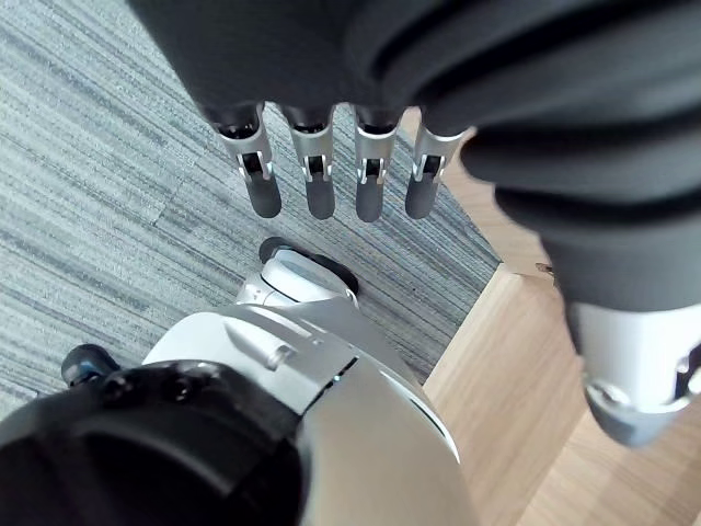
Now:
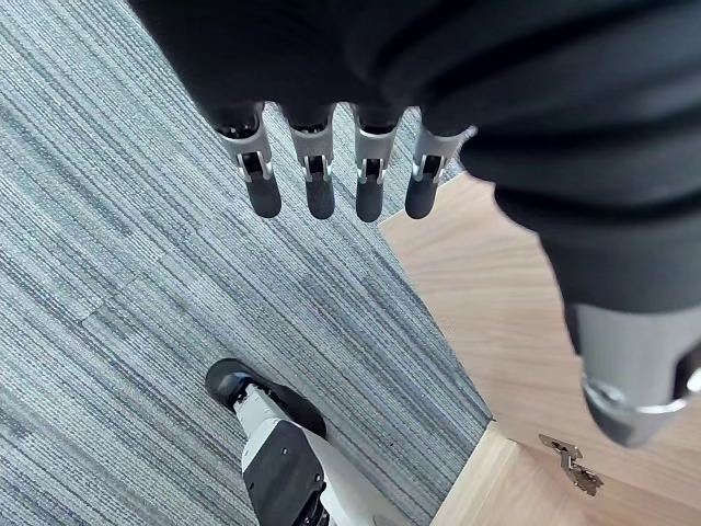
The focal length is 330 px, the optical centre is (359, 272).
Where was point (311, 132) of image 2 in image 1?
on the gripper
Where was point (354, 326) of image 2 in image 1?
hidden
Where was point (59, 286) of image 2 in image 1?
[129, 197]
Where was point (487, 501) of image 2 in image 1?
[495, 320]
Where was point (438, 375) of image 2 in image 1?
[451, 231]
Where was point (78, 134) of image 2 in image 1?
[93, 56]
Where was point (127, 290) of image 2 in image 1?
[180, 193]
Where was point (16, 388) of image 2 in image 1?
[127, 278]
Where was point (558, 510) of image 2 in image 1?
[556, 323]
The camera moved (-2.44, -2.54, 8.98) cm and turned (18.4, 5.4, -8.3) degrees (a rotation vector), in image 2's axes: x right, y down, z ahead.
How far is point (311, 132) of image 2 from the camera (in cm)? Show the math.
Same point in image 1: it moves with the camera, so can't triangulate
Depth by eye ≈ 12.1 cm
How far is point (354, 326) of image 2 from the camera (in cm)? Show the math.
Same point in image 1: hidden, so can't triangulate
Depth by eye ≈ 55.2 cm
